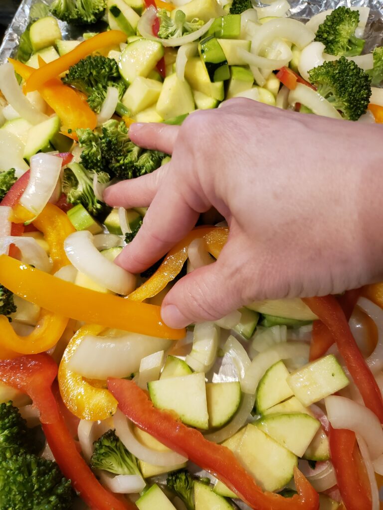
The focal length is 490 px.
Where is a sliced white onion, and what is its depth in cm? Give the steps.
Location: (113, 355)
Endpoints: (68, 364), (171, 341)
Span in pixels = √((171 - 68)² + (364 - 341)²) = 106 px
True span ≈ 6.1 cm
Distance = focal length × true span / span in pixels = 490 × 6.1 / 106 = 28.2 cm
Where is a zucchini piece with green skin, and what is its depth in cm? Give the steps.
Location: (265, 459)
Endpoints: (243, 433), (287, 483)
Span in pixels = √((287 - 243)² + (483 - 433)²) = 67 px
True span ≈ 3.6 cm
Distance = focal length × true span / span in pixels = 490 × 3.6 / 67 = 26.3 cm
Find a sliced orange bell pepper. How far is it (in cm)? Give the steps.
Location: (73, 58)
Endpoints: (25, 87), (120, 31)
Span in pixels = √((120 - 25)² + (87 - 31)²) = 110 px
True span ≈ 7.7 cm
Distance = focal length × true span / span in pixels = 490 × 7.7 / 110 = 34.3 cm
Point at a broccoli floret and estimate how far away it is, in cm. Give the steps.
Location: (96, 80)
Endpoints: (74, 64), (128, 112)
Span in pixels = √((128 - 74)² + (112 - 64)²) = 72 px
True span ≈ 5.0 cm
Distance = focal length × true span / span in pixels = 490 × 5.0 / 72 = 34.0 cm
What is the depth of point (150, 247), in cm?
26.7
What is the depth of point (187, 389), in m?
0.28
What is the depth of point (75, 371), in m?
0.28
